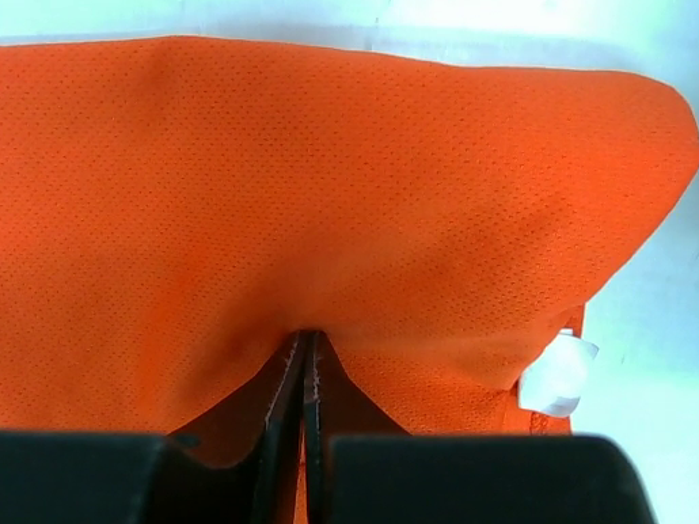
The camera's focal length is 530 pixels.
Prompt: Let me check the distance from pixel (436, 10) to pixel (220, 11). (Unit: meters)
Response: Roughly 0.050 m in a straight line.

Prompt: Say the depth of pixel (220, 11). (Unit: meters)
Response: Around 0.122 m.

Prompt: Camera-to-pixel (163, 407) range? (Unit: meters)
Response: 0.140 m from the camera.

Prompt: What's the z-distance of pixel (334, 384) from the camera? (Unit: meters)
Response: I'd estimate 0.104 m.

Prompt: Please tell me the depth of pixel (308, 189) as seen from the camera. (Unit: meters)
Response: Maybe 0.125 m.

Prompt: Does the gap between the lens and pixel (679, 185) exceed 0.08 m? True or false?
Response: true

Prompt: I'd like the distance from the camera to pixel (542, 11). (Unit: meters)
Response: Pixel (542, 11) sits about 0.129 m away.

